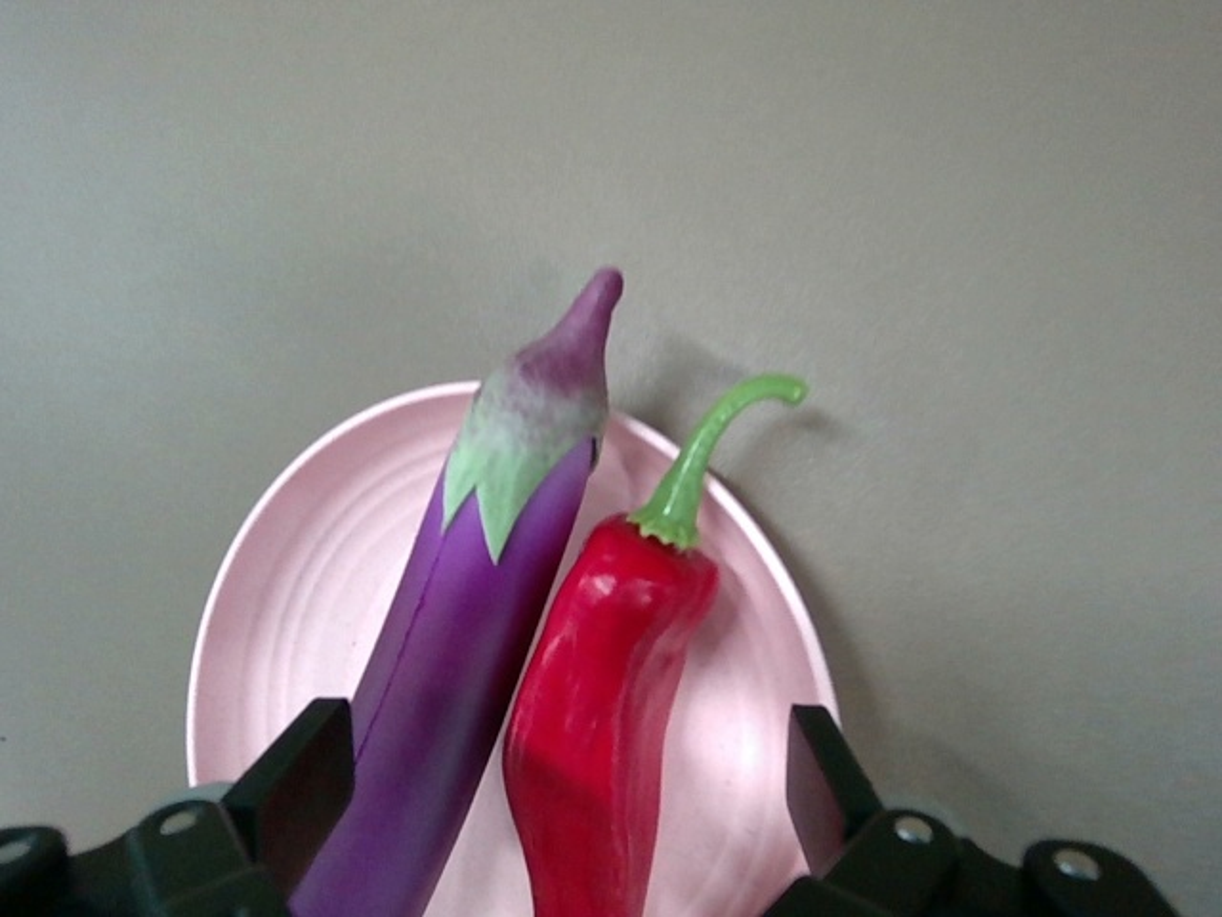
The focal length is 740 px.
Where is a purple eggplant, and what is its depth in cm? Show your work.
Pixel: (480, 612)
Endpoints: (404, 573), (535, 620)
Span in pixels = √((535 - 404)² + (620 - 573)²) = 139 px
True span ≈ 3.4 cm
Distance = focal length · true span / span in pixels = 740 · 3.4 / 139 = 18.1 cm
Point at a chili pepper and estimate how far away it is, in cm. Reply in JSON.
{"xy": [602, 698], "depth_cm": 16.8}
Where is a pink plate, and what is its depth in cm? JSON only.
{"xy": [308, 574], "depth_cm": 23.7}
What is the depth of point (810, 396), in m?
0.204
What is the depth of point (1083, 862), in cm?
9.5
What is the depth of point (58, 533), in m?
0.295
